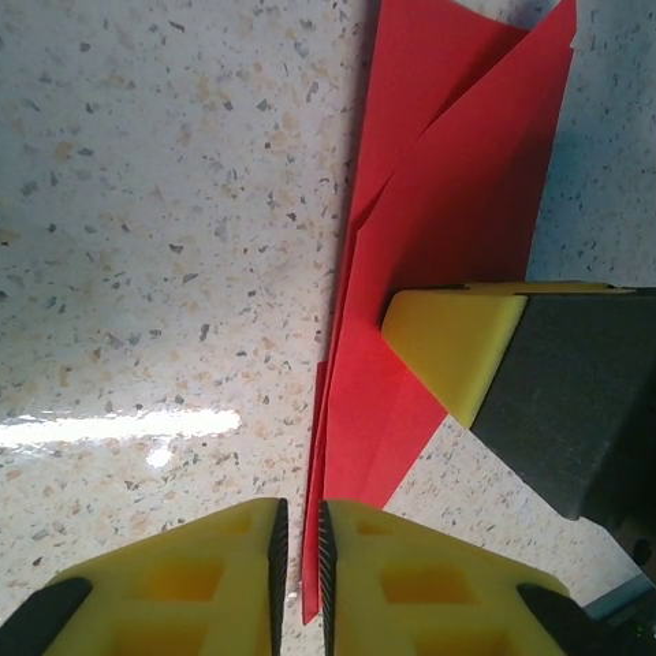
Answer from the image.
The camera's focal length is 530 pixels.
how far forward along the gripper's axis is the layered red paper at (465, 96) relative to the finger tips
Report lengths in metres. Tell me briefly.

About 0.097 meters.

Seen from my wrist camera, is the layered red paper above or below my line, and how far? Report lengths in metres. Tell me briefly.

Target offset 0.063 meters up.

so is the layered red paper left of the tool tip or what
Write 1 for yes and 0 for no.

0

